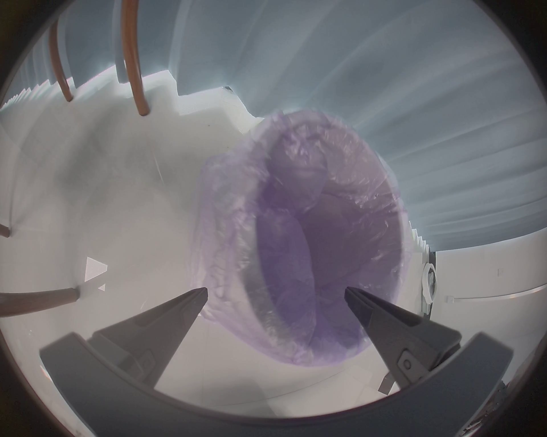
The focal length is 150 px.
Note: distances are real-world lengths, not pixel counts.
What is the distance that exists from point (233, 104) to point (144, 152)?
0.941 ft

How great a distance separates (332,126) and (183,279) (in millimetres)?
350

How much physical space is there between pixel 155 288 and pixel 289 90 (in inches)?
20.81

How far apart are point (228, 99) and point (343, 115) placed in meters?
0.340

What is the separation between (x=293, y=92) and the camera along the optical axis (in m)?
0.298

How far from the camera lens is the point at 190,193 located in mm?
286

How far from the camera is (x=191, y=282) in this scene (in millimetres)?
263

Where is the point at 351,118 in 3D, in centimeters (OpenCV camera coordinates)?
(20.2, -26.2, 30.8)

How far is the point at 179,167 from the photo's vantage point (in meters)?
0.279

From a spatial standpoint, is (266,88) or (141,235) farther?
(266,88)

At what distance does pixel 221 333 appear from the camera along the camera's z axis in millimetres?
270

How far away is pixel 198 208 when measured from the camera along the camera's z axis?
29.3 centimetres

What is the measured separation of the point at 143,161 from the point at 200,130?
0.508ft

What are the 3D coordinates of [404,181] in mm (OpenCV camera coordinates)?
(547, -157, 477)

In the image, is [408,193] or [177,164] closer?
[177,164]

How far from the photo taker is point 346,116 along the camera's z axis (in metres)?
0.315

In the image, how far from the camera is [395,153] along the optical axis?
36.8 centimetres

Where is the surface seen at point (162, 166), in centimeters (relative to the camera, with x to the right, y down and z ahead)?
(-23.9, -11.6, 26.2)

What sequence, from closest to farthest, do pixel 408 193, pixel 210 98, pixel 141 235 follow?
pixel 141 235 < pixel 210 98 < pixel 408 193

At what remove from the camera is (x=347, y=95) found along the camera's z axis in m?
0.282

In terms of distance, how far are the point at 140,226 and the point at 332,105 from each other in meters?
0.544

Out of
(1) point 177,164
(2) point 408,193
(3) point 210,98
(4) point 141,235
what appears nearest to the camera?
(4) point 141,235

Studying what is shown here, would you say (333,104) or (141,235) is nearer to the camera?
(141,235)
